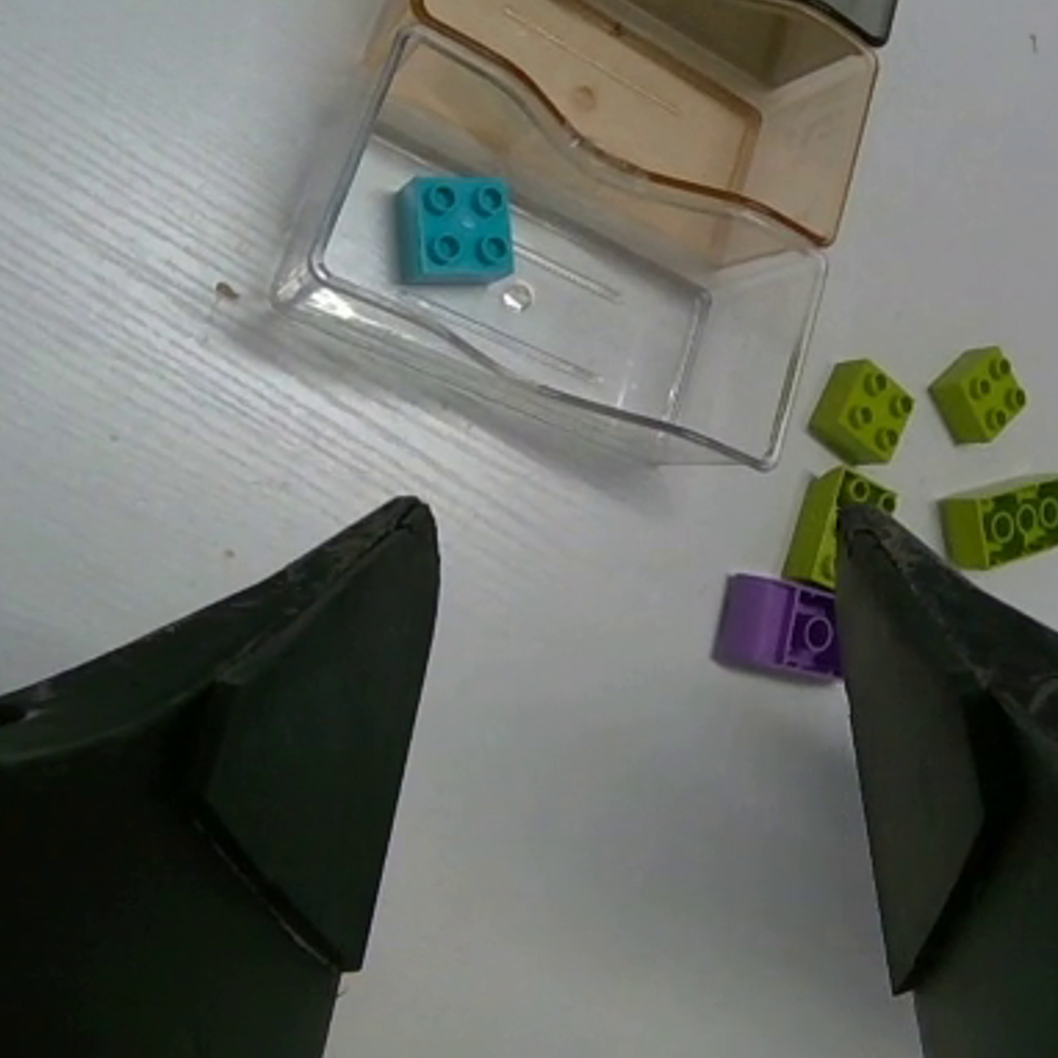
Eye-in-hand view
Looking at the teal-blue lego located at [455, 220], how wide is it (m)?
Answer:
roughly 0.036 meters
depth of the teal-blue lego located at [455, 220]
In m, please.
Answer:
roughly 0.353 meters
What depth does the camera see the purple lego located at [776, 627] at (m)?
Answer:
roughly 0.409 meters
